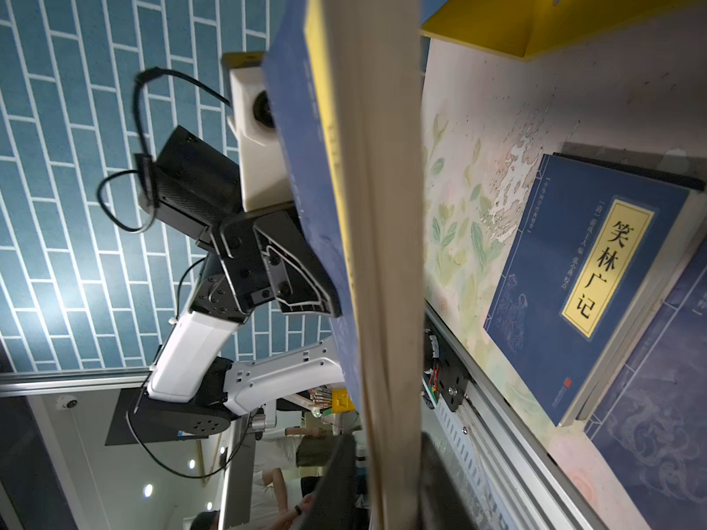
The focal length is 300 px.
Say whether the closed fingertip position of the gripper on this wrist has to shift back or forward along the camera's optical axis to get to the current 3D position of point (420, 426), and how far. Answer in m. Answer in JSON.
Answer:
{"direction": "back", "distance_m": 0.022}

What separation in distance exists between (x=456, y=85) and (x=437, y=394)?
1.513 ft

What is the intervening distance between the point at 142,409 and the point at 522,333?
43.2cm

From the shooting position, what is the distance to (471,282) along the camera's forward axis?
399mm

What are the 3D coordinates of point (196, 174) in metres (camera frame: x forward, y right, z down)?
(0.231, -0.112, -0.061)

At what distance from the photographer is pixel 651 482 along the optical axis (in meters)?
0.167

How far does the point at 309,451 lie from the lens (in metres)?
1.852

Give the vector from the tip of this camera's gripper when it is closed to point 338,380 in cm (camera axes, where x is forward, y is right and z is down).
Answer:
(35.3, -2.7, 10.9)

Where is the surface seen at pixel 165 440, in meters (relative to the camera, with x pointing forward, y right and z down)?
(0.409, -0.244, 0.217)

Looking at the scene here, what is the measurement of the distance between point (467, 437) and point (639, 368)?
26.2 cm

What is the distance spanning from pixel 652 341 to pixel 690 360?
0.023 metres

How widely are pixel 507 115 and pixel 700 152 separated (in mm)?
204

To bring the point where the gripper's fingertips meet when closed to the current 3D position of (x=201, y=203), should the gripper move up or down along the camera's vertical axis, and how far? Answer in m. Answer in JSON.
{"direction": "up", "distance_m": 0.096}

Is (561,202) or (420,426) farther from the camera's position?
(561,202)

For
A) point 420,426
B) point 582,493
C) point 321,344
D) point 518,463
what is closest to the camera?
point 420,426

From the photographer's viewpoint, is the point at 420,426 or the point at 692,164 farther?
the point at 692,164

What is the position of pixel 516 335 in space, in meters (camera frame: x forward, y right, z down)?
(0.286, 0.166, 0.067)

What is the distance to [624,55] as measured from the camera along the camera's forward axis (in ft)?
0.706

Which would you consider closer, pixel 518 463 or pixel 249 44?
pixel 518 463

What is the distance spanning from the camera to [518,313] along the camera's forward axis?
0.932 feet

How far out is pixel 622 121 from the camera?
214 millimetres

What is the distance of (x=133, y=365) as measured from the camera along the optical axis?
2.428 feet

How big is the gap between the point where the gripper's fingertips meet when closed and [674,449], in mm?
201

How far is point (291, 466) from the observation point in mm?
1978

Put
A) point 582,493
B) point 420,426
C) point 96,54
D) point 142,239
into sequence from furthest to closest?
1. point 142,239
2. point 96,54
3. point 582,493
4. point 420,426

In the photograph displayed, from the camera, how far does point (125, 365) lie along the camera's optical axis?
2.414 feet

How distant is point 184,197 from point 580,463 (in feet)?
1.223
